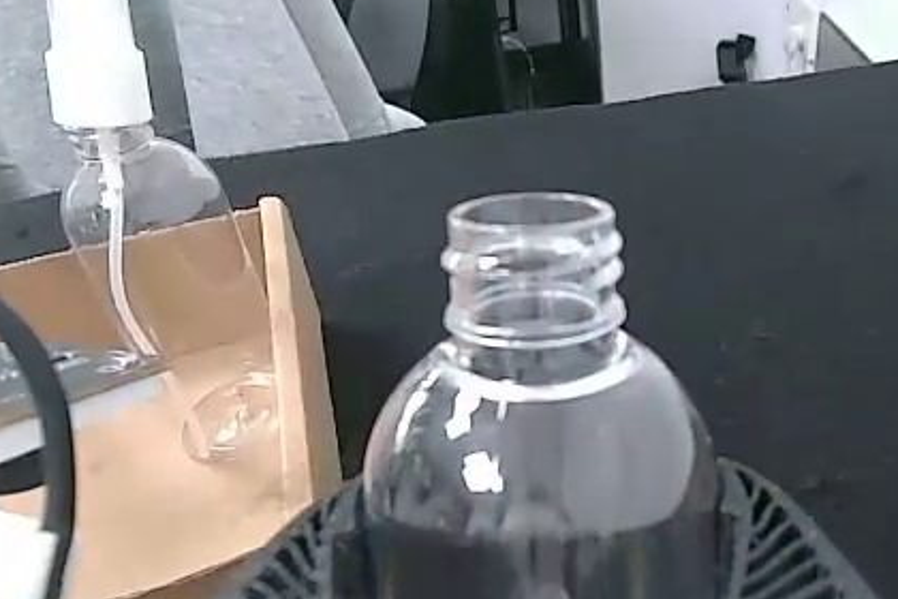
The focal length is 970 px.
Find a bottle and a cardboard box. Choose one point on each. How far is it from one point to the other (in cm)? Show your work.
Bottle: pixel (542, 480), depth ≈ 10.4 cm
Cardboard box: pixel (172, 523), depth ≈ 27.5 cm
Gap in the image plane ≈ 11.5 cm
Depth gap = 27.5 − 10.4 = 17.1 cm
Total distance = √(gap in the image plane² + depth gap²) = √(11.5² + 17.1²) = 20.6 cm
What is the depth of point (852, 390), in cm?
27.8
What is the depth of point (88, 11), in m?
0.235
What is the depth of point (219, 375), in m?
0.291
